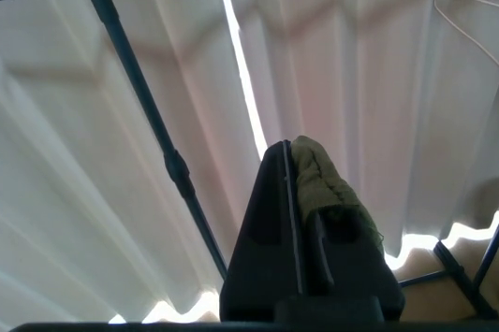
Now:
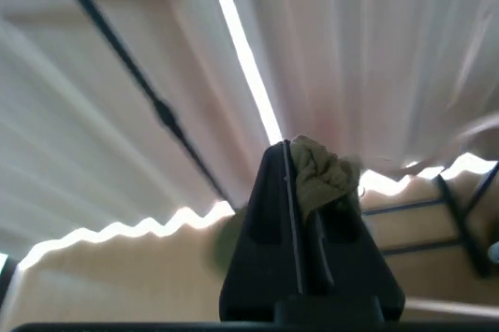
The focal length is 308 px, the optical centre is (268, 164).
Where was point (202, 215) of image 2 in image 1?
[184, 311]
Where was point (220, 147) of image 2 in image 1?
[215, 221]
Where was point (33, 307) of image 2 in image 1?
out of view
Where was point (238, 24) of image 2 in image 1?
[251, 85]
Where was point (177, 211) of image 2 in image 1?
[155, 306]
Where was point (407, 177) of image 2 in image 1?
[406, 250]
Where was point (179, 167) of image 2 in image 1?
[165, 248]
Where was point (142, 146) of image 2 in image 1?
[129, 221]
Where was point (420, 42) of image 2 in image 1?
[416, 107]
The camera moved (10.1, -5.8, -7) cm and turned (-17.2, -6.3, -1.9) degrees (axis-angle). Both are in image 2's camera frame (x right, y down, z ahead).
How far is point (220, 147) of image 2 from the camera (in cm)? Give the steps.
Same point in image 1: (215, 221)
Lens distortion: small
With the camera's turn undone = (215, 221) rotated by (17.2, 6.3, 1.9) degrees = (250, 126)
Parallax in x = 250 - 220 = 30 px
Pixels from centre = 250 - 268 = -18 px
Depth = (focal length * move right - pixels from centre * move ahead) / parallax = (308 * 10.1 - (-18) * (-7)) / 30 = (3110.8 - 126) / 30 = 2984.8 / 30 = 99.5 cm
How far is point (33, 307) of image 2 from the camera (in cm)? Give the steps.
Same point in image 1: out of view, so can't triangulate
Depth by eye ~ 137.5 cm
